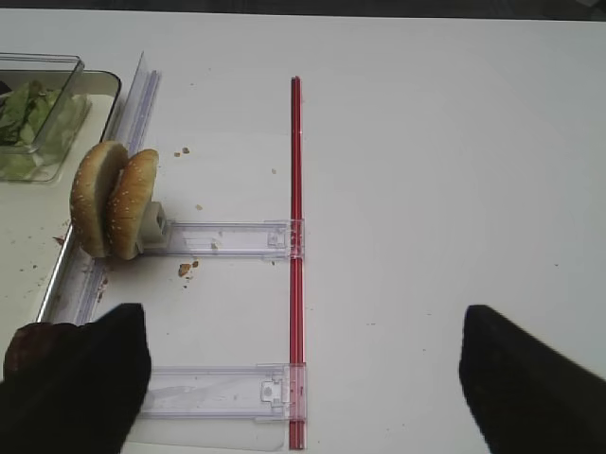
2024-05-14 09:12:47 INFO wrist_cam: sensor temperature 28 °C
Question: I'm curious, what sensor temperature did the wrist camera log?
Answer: 28 °C

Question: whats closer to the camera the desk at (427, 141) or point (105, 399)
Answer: Point (105, 399)

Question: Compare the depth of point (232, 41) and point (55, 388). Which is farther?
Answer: Point (232, 41)

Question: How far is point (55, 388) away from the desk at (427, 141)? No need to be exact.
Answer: 456 mm

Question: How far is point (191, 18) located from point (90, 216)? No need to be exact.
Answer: 383 mm

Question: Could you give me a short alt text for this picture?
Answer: A gripper's view of a white tabletop with food items gathered along the left side.

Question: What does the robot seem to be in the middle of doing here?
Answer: Possibly preparing a sandwich or burger

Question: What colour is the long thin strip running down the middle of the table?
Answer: The long thin strip is red.

